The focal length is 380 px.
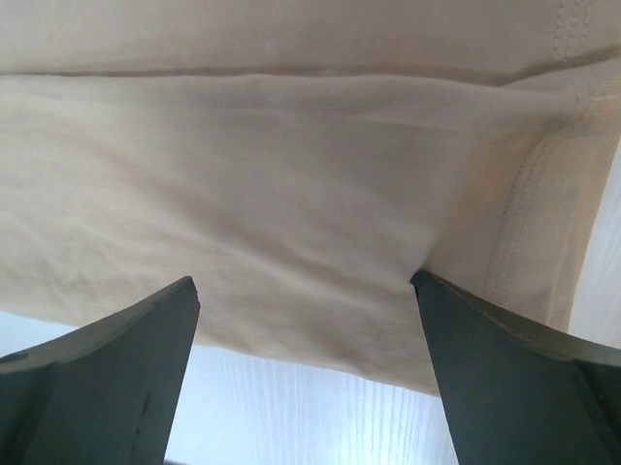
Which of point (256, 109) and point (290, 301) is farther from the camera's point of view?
point (290, 301)

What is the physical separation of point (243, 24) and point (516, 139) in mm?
96

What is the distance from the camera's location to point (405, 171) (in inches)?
5.27

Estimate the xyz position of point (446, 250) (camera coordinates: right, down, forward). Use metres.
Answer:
(0.050, 0.005, 0.141)

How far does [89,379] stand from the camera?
0.250 feet

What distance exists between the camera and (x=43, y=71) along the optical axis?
150mm

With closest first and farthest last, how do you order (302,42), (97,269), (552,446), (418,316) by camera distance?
(552,446)
(302,42)
(418,316)
(97,269)

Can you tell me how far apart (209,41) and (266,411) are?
7.39 inches

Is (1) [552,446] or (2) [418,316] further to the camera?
(2) [418,316]

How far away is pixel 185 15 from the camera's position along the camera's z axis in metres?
0.127

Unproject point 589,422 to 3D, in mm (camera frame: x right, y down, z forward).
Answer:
(45, 30, 60)

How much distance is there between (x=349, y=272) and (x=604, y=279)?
0.300 feet

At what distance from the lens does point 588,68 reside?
106mm

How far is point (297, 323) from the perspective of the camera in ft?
0.585

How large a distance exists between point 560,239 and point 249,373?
0.158m

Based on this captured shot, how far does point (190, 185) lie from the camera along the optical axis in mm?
156

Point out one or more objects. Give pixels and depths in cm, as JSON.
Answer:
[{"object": "bare table", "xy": [310, 406], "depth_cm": 20.4}, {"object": "tan t-shirt", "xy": [290, 165], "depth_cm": 14.3}]

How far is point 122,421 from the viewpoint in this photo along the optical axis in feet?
0.293
